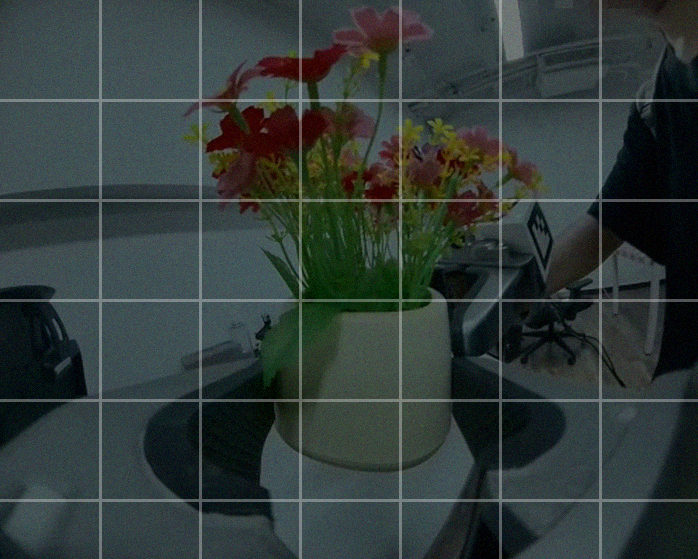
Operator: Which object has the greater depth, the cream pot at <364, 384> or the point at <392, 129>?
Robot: The point at <392, 129>
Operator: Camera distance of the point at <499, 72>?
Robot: 157 cm
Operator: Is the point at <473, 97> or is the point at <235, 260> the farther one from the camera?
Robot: The point at <473, 97>
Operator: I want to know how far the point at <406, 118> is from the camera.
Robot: 222 cm
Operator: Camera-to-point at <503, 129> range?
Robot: 217 cm
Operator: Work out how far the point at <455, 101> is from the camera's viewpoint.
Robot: 230 cm
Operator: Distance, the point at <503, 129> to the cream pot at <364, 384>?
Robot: 377 cm
